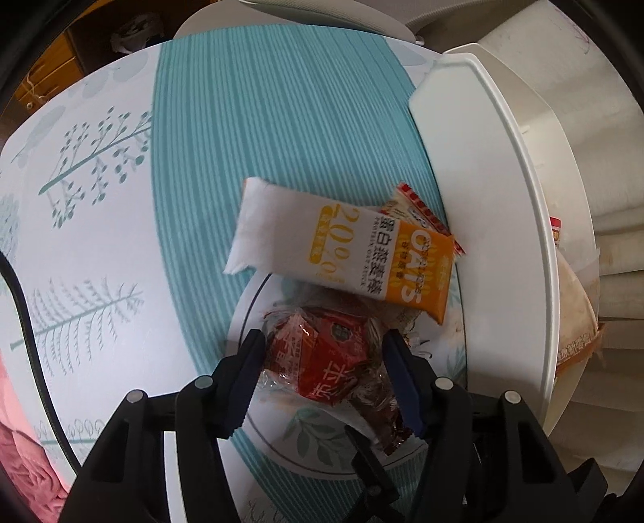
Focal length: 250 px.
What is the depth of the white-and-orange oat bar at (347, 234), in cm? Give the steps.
Real span ~ 4.2 cm
Endpoints: (335, 288), (354, 205)
Span in pixels = sqrt((354 - 335)**2 + (288 - 205)**2) = 85 px
Depth = focal length * real span / span in pixels = 250 * 4.2 / 85 = 12.4 cm
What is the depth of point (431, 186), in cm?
17.5
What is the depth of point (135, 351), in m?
0.107
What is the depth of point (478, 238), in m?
0.148
